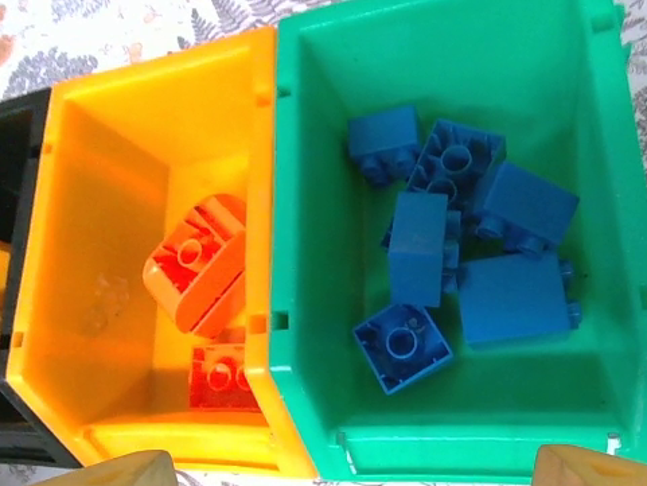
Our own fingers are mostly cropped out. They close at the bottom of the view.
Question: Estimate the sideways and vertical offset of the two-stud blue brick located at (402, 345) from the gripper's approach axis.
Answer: 2.2 cm right and 4.8 cm down.

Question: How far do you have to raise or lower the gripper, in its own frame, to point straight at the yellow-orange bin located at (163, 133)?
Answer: 2.1 cm up.

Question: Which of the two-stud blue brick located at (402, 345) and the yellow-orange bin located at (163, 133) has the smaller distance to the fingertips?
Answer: The two-stud blue brick.

